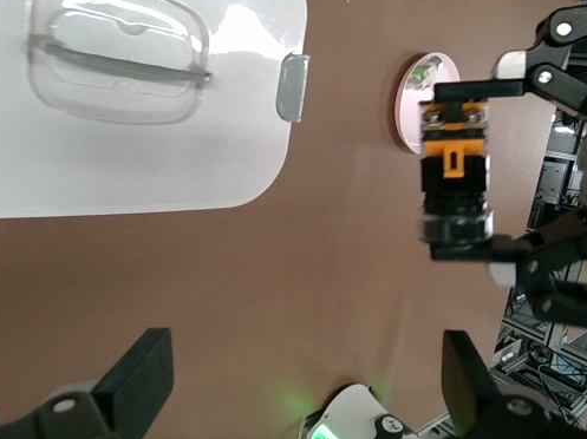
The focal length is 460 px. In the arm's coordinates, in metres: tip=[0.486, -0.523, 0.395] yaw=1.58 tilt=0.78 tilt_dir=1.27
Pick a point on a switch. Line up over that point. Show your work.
Switch: at (455, 168)
Going straight down, the gripper lands at: (94, 199)
Gap right in the image ≈ 0.099 m
Gap up in the image ≈ 0.048 m
Image right, in the arm's axes = (cos(yaw), sin(yaw)) = (cos(1.58), sin(1.58)) = (-0.009, 1.000)
Image up, in the arm's axes = (-sin(yaw), cos(yaw)) = (-1.000, -0.009)
Move = gap right × image right + gap up × image up = 0.099 × (-0.009, 1.000) + 0.048 × (-1.000, -0.009) = (-0.049, 0.099) m
New position = tip + move = (0.486, -0.523) + (-0.049, 0.099) = (0.437, -0.424) m
Length of the move = √((-0.049)² + 0.099²) = 0.110 m
Lined up before moving (within 0.02 m)? 0.110 ≥ 0.02, so no
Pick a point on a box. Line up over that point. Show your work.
Box: at (106, 71)
Going straight down, the gripper lands at: (94, 199)
Gap right in the image ≈ 0.022 m
Gap up in the image ≈ 0.090 m
Image right, in the arm's axes = (cos(yaw), sin(yaw)) = (cos(1.58), sin(1.58)) = (-0.009, 1.000)
Image up, in the arm's axes = (-sin(yaw), cos(yaw)) = (-1.000, -0.009)
Move = gap right × image right + gap up × image up = 0.022 × (-0.009, 1.000) + 0.090 × (-1.000, -0.009) = (-0.090, 0.021) m
New position = tip + move = (0.486, -0.523) + (-0.090, 0.021) = (0.396, -0.502) m
Length of the move = √((-0.090)² + 0.021²) = 0.092 m
Lined up before moving (within 0.02 m)? 0.092 ≥ 0.02, so no
